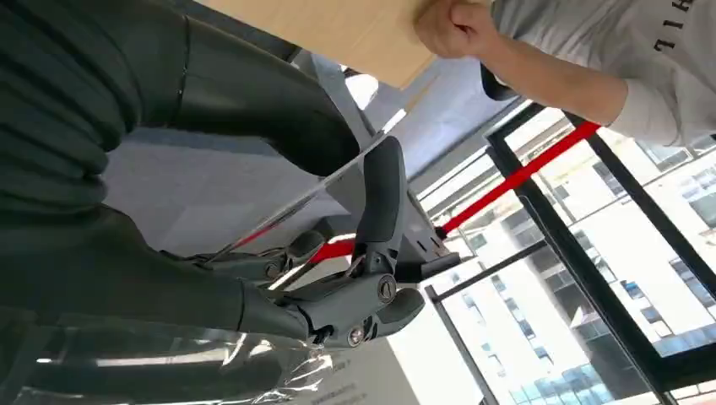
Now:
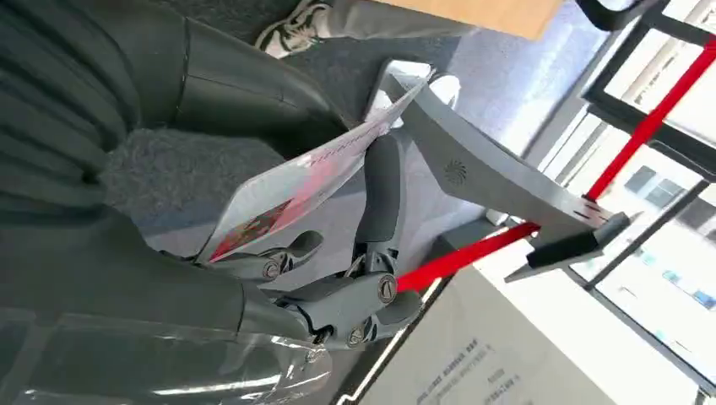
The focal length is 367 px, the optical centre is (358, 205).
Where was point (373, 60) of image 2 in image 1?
hidden
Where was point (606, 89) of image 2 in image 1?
[506, 139]
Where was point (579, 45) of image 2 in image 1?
hidden
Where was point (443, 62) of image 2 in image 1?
hidden
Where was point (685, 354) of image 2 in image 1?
[483, 371]
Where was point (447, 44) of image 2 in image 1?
hidden
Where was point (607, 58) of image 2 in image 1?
[515, 113]
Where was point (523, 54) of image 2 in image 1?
[446, 82]
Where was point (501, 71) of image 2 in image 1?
[421, 89]
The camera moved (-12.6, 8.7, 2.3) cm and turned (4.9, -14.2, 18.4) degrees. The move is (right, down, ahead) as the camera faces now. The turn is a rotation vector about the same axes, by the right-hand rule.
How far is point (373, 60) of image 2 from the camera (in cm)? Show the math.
In image 1: hidden, so can't triangulate
Depth ~ 143.9 cm
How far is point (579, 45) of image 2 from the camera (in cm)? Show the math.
In image 1: hidden, so can't triangulate
Depth ~ 255.0 cm
